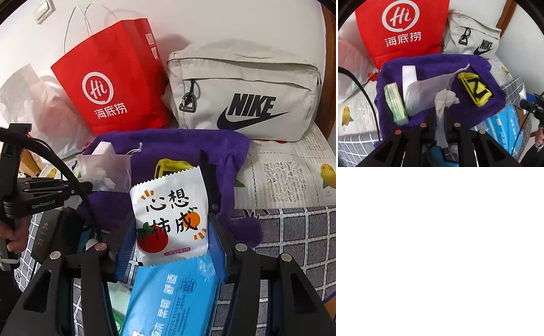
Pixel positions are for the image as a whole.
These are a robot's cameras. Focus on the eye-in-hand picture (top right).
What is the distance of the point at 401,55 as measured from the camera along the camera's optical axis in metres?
0.21

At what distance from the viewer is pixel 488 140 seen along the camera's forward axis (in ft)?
0.16

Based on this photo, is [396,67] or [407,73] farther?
[396,67]

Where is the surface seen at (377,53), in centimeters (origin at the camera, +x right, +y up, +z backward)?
(-17.4, 8.9, -16.3)

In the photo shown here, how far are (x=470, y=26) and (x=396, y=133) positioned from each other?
1.038ft

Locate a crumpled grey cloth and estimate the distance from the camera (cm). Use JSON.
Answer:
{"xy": [445, 95], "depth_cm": 13.1}

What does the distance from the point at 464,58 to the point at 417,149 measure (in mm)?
277

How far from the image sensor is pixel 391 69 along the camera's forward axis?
0.19 metres

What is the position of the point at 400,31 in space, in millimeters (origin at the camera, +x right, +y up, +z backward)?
(-94, 126, -146)

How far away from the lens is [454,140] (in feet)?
0.20

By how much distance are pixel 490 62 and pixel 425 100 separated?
37.5cm

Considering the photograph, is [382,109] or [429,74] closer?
[382,109]

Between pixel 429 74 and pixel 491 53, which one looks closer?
pixel 429 74

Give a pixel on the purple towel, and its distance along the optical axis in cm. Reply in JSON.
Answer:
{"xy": [435, 63], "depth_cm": 24.2}

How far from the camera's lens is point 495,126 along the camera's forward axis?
0.483 feet

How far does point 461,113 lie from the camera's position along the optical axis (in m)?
0.18

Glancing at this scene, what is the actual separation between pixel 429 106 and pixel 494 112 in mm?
161

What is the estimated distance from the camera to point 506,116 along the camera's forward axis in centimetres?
14.0

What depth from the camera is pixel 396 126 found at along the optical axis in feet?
0.42
